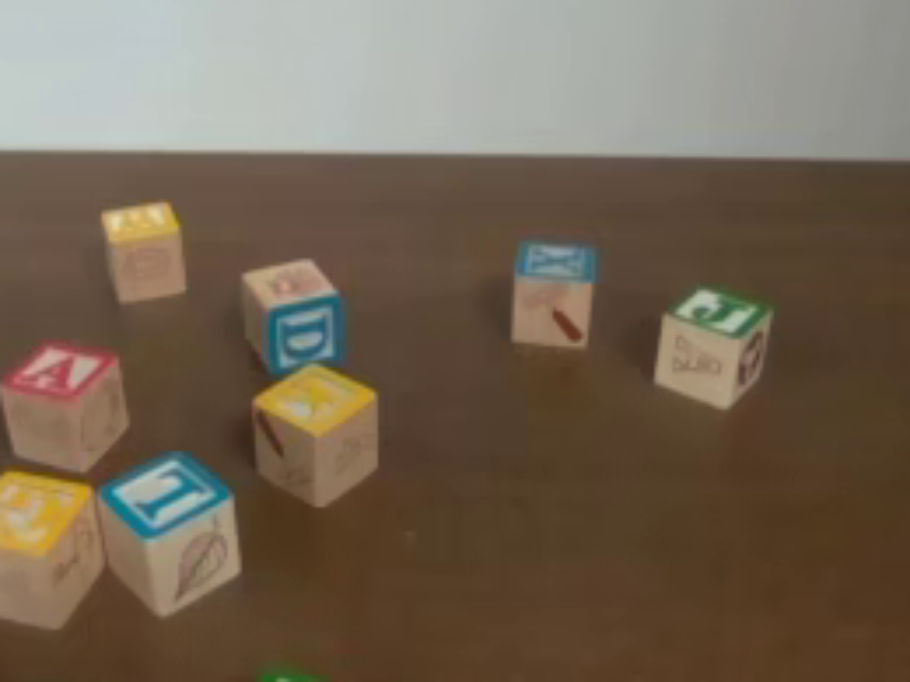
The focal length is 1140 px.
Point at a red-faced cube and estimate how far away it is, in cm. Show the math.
Pixel: (61, 386)
Edge pixels: (5, 407), (124, 407)
Span in the image = 124 − 5 = 119 px
True span ≈ 4.1 cm
Depth = focal length × true span / span in the image = 1140 × 4.1 / 119 = 39.3 cm
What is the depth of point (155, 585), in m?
0.327
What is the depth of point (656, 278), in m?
0.503
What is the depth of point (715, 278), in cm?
50.1
